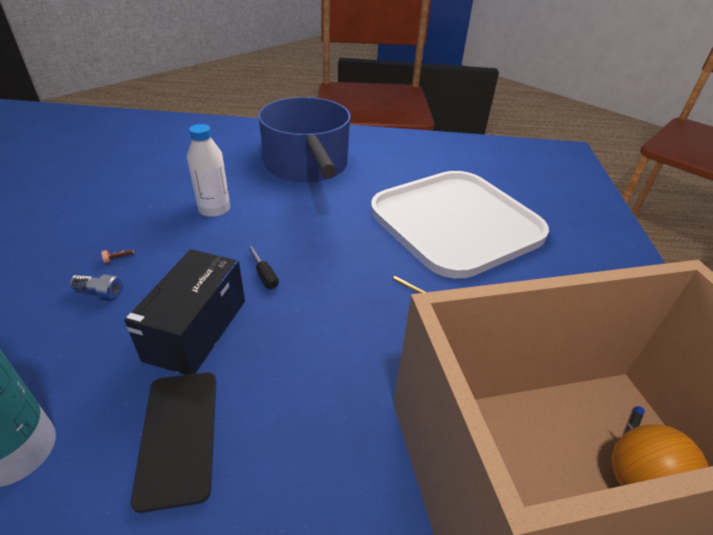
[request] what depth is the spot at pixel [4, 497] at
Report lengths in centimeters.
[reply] 43 centimeters
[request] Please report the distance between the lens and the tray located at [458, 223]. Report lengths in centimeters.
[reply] 79 centimeters
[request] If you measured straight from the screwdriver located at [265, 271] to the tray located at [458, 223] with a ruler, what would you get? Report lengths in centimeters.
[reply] 34 centimeters
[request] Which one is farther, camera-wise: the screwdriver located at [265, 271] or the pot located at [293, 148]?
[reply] the pot
